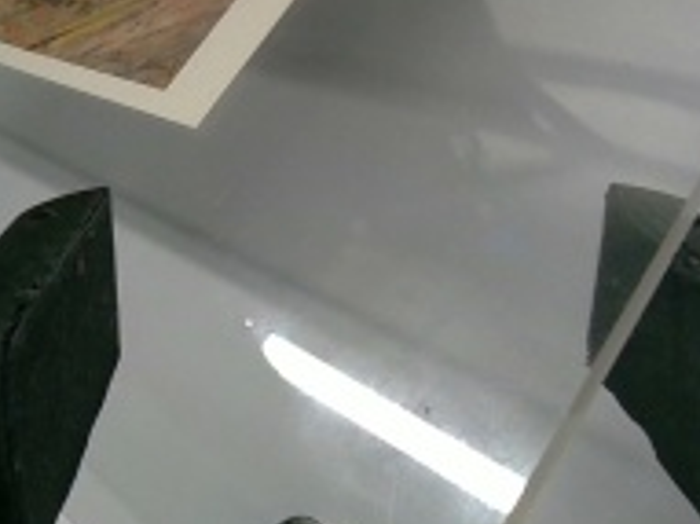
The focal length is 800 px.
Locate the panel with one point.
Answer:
(467,86)

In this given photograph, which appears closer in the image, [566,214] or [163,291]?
[566,214]

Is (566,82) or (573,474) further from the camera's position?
(566,82)

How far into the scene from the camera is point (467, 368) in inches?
5.87

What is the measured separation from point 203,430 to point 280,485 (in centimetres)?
2.4

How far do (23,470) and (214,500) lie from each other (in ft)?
0.332

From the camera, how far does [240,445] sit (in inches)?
6.69

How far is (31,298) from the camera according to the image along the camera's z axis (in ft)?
0.240

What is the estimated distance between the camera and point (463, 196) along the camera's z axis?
0.564ft

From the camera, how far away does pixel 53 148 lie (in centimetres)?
23.5

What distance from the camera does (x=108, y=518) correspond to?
0.177 metres

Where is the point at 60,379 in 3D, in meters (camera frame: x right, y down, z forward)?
(-0.029, 0.012, 0.079)

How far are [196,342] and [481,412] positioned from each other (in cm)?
7.5

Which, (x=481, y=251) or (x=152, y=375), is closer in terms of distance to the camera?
(x=481, y=251)

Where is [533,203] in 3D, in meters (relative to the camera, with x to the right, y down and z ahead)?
(0.037, -0.012, 0.164)

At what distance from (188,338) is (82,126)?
8.6 centimetres

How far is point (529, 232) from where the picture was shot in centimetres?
16.1

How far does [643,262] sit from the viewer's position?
0.293 feet
